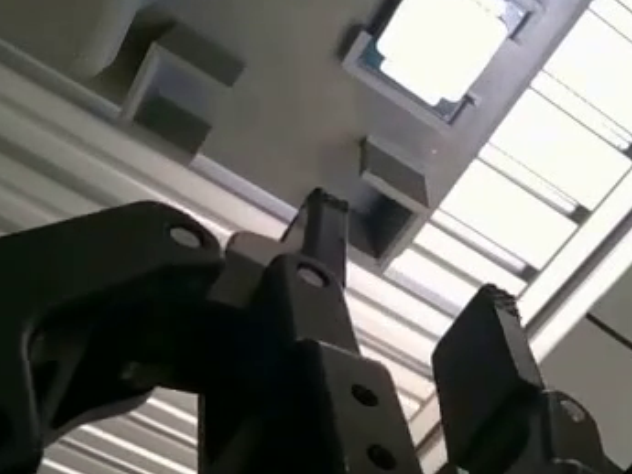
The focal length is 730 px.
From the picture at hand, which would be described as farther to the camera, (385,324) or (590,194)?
(385,324)

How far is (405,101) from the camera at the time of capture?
0.31 metres

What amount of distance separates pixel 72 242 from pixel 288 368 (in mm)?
33

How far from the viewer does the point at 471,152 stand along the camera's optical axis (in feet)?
1.08

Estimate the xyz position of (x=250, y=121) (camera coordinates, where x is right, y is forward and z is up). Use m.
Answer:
(-0.029, 0.331, 0.051)

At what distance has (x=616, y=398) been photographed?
4.730 feet

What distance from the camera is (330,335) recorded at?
0.10 metres

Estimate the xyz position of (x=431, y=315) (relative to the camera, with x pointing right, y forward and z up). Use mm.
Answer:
(62, 381, -42)

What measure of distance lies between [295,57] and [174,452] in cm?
24.9

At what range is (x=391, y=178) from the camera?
30.9 centimetres

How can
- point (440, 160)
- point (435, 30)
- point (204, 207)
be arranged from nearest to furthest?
point (435, 30) → point (440, 160) → point (204, 207)

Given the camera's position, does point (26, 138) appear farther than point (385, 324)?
No

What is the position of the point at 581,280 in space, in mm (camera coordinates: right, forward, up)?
(137, 363, -22)

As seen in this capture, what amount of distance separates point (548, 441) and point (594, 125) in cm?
25.7

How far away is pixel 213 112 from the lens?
33.1cm

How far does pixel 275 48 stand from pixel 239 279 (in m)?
0.22

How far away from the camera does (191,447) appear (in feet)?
1.42

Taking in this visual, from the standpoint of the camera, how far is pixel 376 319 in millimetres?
383

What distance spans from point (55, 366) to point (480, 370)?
0.08 metres

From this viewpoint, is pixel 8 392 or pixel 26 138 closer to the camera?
pixel 8 392

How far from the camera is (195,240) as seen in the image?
111 millimetres

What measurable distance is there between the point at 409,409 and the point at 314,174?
0.507 ft

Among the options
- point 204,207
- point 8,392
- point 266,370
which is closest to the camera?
point 8,392
